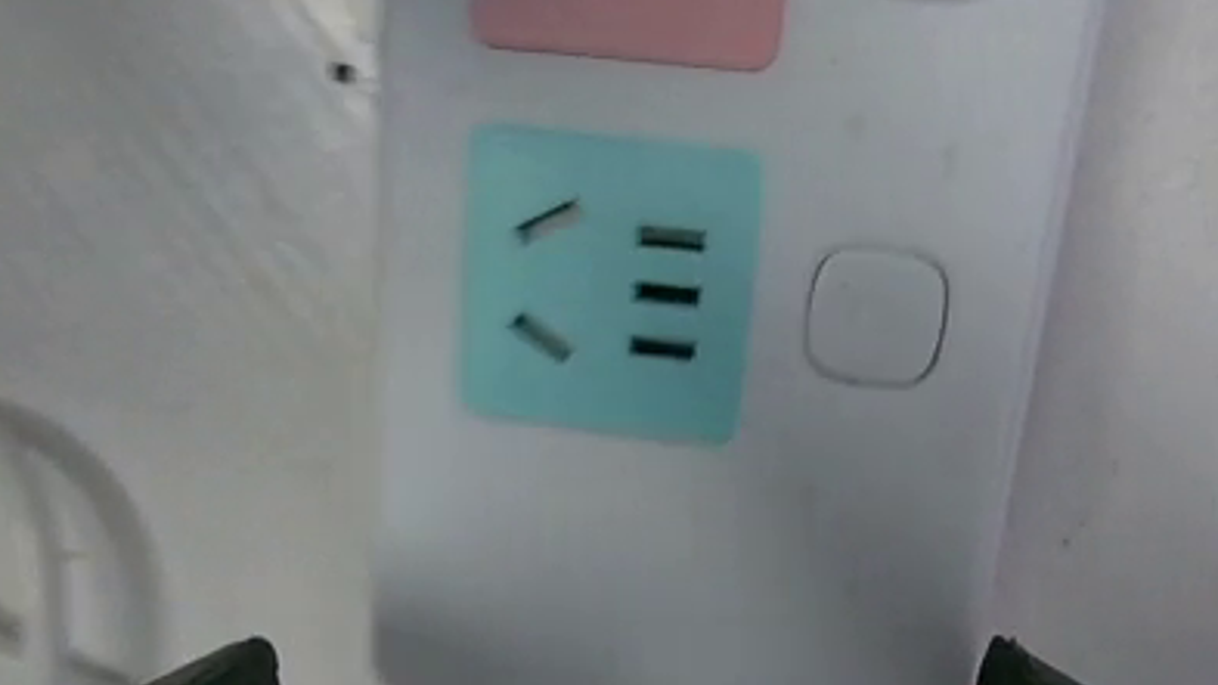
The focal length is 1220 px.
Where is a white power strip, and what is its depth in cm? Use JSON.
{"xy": [714, 308], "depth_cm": 13.7}
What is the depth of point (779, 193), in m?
0.132
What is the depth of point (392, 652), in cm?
16.0
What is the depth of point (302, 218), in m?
0.171
